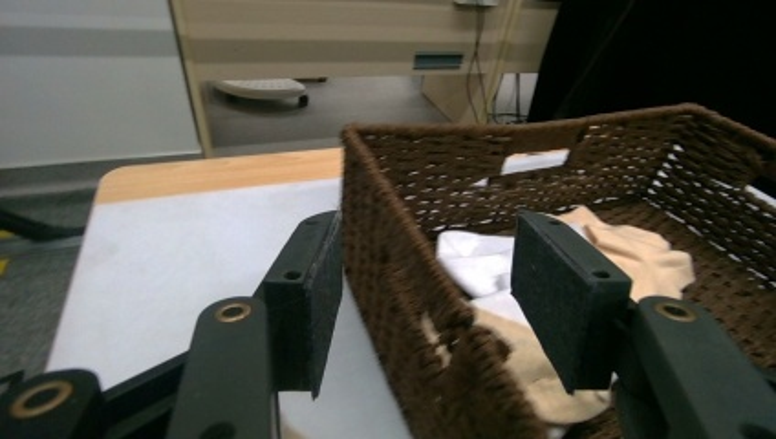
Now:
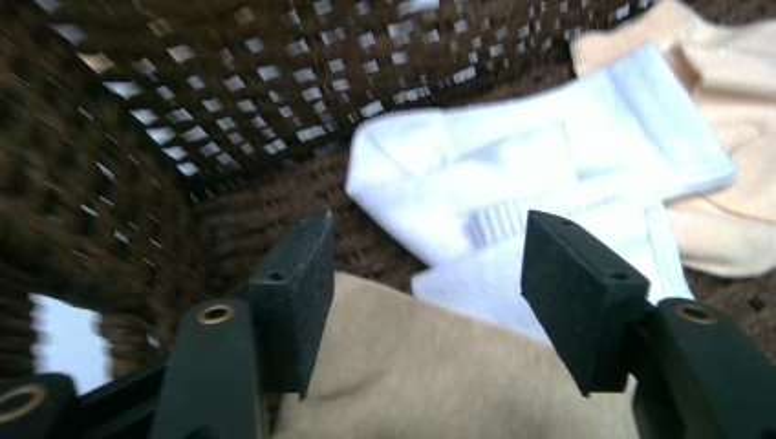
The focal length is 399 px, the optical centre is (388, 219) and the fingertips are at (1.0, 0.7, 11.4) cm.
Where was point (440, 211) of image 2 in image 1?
[480, 273]
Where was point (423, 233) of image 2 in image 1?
[473, 283]
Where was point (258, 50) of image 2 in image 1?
[412, 188]
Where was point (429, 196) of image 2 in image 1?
[476, 266]
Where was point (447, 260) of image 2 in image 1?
[485, 295]
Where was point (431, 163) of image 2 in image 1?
[473, 253]
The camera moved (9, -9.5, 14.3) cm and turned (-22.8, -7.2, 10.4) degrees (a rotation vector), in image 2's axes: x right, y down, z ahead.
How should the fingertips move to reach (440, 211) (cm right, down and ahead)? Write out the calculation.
In image 1: (480, 273)
Lens distortion: small
With the camera's turn undone = (480, 273) rotated by (22.8, 7.2, -10.4) degrees = (533, 87)
Shift in y = 87 - 211 = -124 px
Pixels from centre = 87 - 219 = -132 px
Depth = (focal length × move down - pixels from centre × move ahead) / shift = (399 × (-9.5) - (-132) × 14.3) / (-124) = (-3790.5 - (-1887.6)) / (-124) = -1902.9 / (-124) = 15.3 cm
Right of the camera = (x - centre x) × depth / focal length = (440 - 388) × 15.3 / 399 = 2.0 cm
Down from the camera = (y - centre y) × depth / focal length = (211 - 219) × 15.3 / 399 = -0.3 cm
Offset = (right, down, depth) - fingertips = (2.0, -0.3, 15.3) - (1.0, 0.7, 11.4) = (1.0, -1.0, 3.9) cm
Would closing now pinch that exact spot? no
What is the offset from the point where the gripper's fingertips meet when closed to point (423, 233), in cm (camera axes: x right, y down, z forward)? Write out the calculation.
In image 1: (473, 283)
Lens distortion: small
With the camera's turn undone = (473, 283) rotated by (22.8, 7.2, -10.4) degrees = (526, 99)
Shift in y = 99 - 233 = -134 px
Pixels from centre = 99 - 219 = -120 px
Depth = (focal length × move down - pixels from centre × move ahead) / shift = (399 × (-9.5) - (-120) × 14.3) / (-134) = (-3790.5 - (-1716)) / (-134) = -2074.5 / (-134) = 15.5 cm
Right of the camera = (x - centre x) × depth / focal length = (423 - 388) × 15.5 / 399 = 1.4 cm
Down from the camera = (y - centre y) × depth / focal length = (233 - 219) × 15.5 / 399 = 0.5 cm
Offset = (right, down, depth) - fingertips = (1.4, 0.5, 15.5) - (1.0, 0.7, 11.4) = (0.4, -0.2, 4.1) cm
Would closing now pinch that exact spot? no
